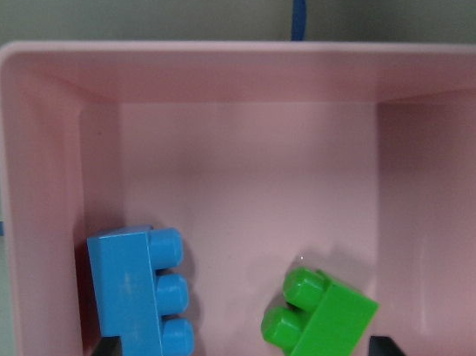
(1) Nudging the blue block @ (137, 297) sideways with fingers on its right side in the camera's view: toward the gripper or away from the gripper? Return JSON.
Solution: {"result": "away from the gripper"}
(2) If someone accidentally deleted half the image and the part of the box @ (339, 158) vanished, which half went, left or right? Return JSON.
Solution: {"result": "right"}
